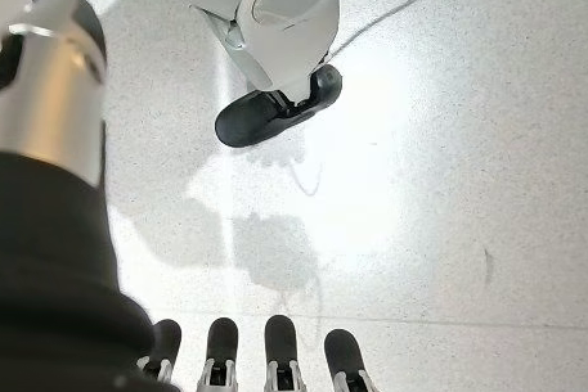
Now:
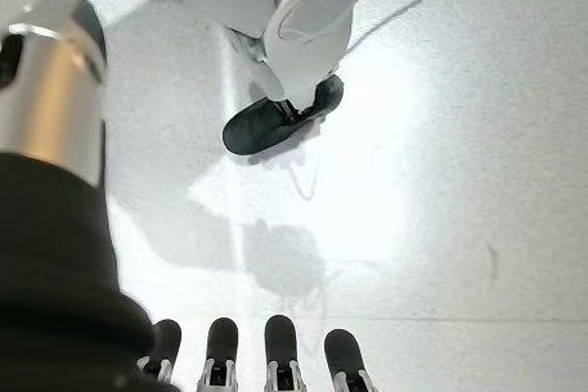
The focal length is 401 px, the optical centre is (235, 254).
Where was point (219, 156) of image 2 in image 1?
[210, 147]
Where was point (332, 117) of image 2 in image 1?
[329, 111]
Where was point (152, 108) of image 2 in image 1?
[143, 95]
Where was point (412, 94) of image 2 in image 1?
[412, 90]
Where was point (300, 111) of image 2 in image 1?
[296, 103]
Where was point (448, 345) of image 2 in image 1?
[438, 348]
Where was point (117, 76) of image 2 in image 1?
[107, 60]
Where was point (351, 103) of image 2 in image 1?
[349, 97]
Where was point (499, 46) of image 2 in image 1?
[504, 43]
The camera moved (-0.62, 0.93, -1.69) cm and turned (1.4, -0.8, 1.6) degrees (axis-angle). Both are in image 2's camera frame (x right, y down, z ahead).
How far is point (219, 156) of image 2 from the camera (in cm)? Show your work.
Same point in image 1: (210, 147)
Lens distortion: small
Corrected for the turn = (210, 147) rotated by (-1.4, 0.8, -1.6) degrees = (213, 158)
Parallax in x = 213 - 219 = -6 px, too small to triangulate
Estimated depth ≈ 62.2 cm
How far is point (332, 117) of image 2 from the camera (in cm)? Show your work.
Same point in image 1: (329, 111)
Lens distortion: small
Corrected for the turn = (329, 111) rotated by (-1.4, 0.8, -1.6) degrees = (330, 119)
Parallax in x = 330 - 332 = -2 px, too small to triangulate
Estimated depth ≈ 58.5 cm
